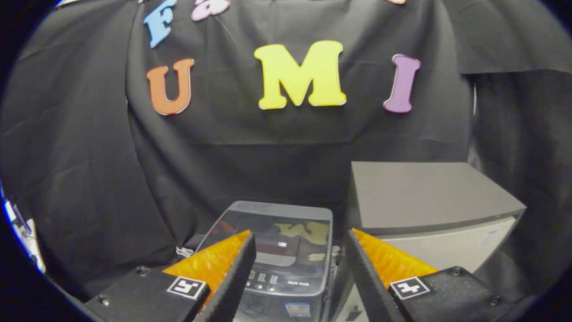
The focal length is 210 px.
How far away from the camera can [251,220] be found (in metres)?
0.66

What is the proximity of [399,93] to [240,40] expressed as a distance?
2.410 feet

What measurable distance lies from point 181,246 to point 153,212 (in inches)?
13.81

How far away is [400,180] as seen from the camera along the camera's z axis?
41.0 centimetres

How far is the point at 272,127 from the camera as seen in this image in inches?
34.10

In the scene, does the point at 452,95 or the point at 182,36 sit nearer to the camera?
the point at 452,95

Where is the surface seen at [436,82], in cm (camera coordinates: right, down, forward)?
(65.6, -39.0, 65.8)

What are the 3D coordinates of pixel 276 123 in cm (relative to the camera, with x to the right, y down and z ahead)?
(-4.2, -17.9, 85.8)

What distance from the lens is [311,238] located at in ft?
1.89

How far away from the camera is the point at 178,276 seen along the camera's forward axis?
7.4 cm

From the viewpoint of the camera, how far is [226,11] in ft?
2.20

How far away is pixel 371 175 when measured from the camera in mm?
456

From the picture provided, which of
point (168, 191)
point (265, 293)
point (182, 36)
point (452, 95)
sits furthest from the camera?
point (168, 191)

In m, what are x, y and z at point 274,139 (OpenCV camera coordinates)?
(-0.050, -0.107, 0.884)

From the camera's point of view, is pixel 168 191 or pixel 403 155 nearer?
pixel 403 155

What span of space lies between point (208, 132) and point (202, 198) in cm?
42.0

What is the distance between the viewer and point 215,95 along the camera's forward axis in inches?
33.46

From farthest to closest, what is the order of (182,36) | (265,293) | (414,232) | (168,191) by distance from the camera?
(168,191), (182,36), (265,293), (414,232)

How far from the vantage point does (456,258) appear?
27.6 centimetres

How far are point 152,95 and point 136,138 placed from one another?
0.973ft

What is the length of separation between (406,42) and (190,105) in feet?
3.50

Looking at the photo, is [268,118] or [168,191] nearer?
[268,118]

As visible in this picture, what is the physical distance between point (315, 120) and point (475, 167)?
2.581 ft
